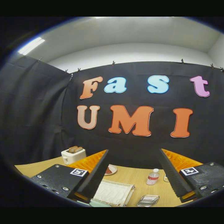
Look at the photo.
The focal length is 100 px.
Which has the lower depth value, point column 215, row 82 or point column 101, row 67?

point column 215, row 82

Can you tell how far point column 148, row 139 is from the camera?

27.1 inches

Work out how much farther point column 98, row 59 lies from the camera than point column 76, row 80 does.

14.0 inches

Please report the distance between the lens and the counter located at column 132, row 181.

21.0 inches

